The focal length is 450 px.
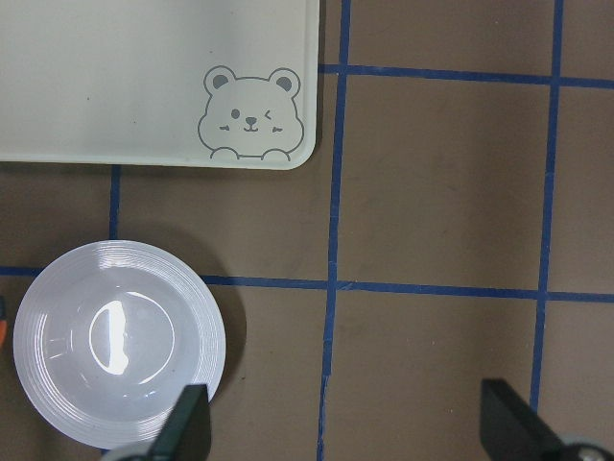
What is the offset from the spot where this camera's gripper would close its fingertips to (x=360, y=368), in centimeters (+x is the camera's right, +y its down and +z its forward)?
(4.6, 9.8, 34.6)

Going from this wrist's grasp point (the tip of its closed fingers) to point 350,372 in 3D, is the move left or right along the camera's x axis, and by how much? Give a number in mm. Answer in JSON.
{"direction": "right", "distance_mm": 35}

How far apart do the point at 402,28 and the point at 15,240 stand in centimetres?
49.1

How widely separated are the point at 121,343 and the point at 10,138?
257mm

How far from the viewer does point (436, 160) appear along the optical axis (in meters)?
0.498

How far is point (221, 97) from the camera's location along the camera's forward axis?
0.491 m

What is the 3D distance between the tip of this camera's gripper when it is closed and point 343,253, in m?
0.344

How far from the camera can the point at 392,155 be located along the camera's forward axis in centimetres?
49.8

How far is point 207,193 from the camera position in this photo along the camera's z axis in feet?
1.630

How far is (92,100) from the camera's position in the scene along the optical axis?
0.490 metres

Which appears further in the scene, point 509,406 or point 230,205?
point 230,205

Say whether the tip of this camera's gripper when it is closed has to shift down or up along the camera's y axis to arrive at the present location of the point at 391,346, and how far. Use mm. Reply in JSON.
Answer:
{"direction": "down", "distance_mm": 73}

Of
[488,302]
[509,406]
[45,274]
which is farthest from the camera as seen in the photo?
[488,302]

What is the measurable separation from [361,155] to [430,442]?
336 millimetres

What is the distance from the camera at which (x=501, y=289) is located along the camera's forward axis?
0.504 m

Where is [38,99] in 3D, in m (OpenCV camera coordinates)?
(-0.297, -0.144, 0.489)

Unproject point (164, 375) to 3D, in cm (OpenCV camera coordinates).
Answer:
(-16.2, 16.1, 49.9)

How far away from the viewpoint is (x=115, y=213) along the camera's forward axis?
49.7 cm

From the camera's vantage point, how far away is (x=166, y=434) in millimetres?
116

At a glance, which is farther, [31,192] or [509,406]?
[31,192]

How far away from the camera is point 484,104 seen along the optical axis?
1.629 feet

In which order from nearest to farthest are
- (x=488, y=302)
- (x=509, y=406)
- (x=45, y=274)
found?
1. (x=509, y=406)
2. (x=45, y=274)
3. (x=488, y=302)

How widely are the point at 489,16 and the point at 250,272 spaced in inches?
15.30

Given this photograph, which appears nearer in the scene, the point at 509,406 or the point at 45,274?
the point at 509,406

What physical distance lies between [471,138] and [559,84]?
0.116m

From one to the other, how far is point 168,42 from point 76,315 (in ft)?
1.032

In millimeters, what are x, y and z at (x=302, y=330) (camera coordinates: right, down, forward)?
(-7, 113, 504)
